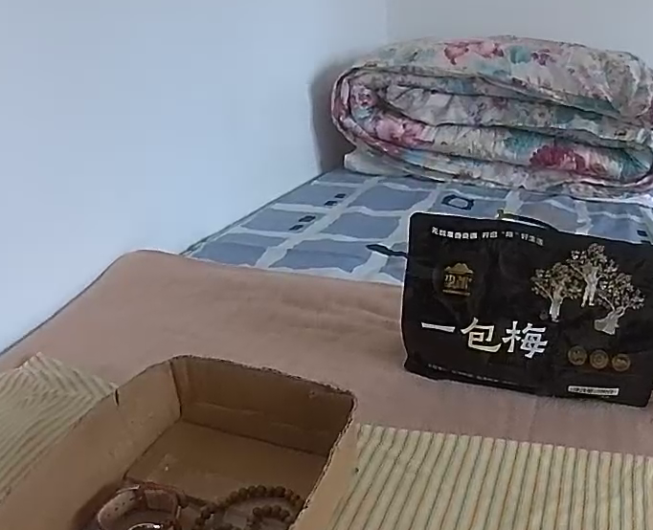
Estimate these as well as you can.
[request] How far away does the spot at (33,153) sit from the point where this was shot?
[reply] 62.3cm
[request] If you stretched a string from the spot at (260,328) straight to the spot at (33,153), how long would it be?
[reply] 34.2cm
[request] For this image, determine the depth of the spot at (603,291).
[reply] 45.9cm
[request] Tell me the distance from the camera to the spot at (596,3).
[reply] 139.3cm
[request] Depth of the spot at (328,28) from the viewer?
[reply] 129.4cm
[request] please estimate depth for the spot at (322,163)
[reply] 137.7cm
